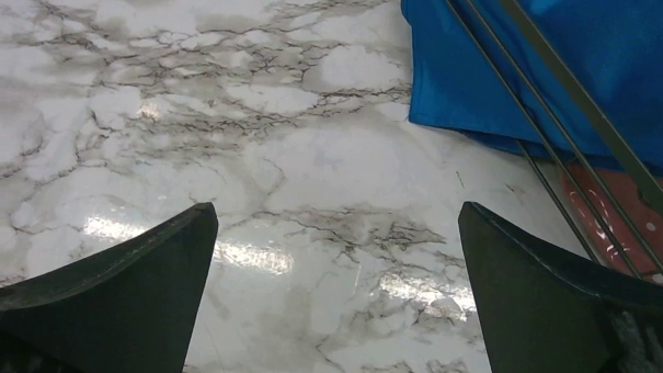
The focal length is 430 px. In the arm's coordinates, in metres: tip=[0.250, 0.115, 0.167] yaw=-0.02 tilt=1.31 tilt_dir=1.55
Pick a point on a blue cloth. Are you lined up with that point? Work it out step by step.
Blue cloth: at (619, 18)
Where the gripper would land if lowered vertically: (345, 286)
Error right in the image ≈ 0.134 m
Error up in the image ≈ 0.101 m
Image right, in the arm's axes = (cos(yaw), sin(yaw)) = (cos(-0.02), sin(-0.02)) = (1.000, -0.020)
Image up, in the arm's axes = (-sin(yaw), cos(yaw)) = (0.020, 1.000)
Move = error right × image right + error up × image up = 0.134 × (1.000, -0.020) + 0.101 × (0.020, 1.000) = (0.136, 0.098) m
New position = tip + move = (0.250, 0.115) + (0.136, 0.098) = (0.386, 0.213) m
Distance to move = √(0.136² + 0.098²) = 0.168 m
Lined up (within 0.02 m)? 0.168 ≥ 0.02, so no
